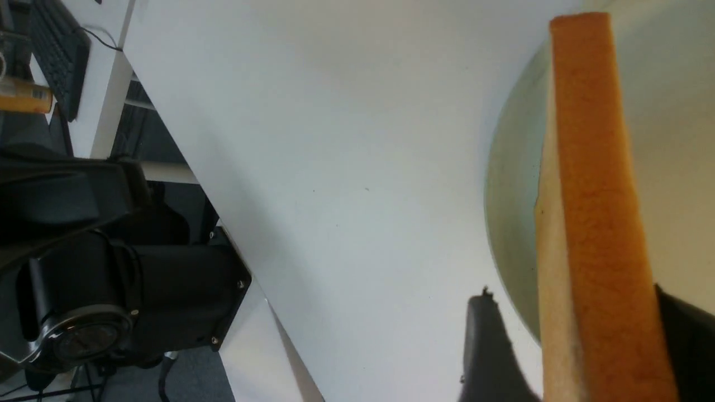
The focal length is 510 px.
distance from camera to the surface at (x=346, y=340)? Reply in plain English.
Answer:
The photo places the surface at (x=346, y=340) at a depth of 36.0 centimeters.
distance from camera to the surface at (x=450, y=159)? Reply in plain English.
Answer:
The photo places the surface at (x=450, y=159) at a depth of 30.1 centimeters.
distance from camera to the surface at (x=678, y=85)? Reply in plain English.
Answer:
The photo places the surface at (x=678, y=85) at a depth of 21.3 centimeters.
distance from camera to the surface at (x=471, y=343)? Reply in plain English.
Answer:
The photo places the surface at (x=471, y=343) at a depth of 9.2 centimeters.
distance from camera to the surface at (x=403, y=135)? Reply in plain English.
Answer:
The photo places the surface at (x=403, y=135) at a depth of 32.9 centimeters.
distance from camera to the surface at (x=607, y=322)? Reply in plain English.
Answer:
The photo places the surface at (x=607, y=322) at a depth of 10.1 centimeters.
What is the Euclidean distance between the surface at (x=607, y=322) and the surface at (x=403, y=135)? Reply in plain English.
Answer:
Straight-line distance, the surface at (x=607, y=322) to the surface at (x=403, y=135): 24.1 centimeters.
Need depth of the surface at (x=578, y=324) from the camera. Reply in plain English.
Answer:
The surface at (x=578, y=324) appears at a camera distance of 10.2 centimeters.
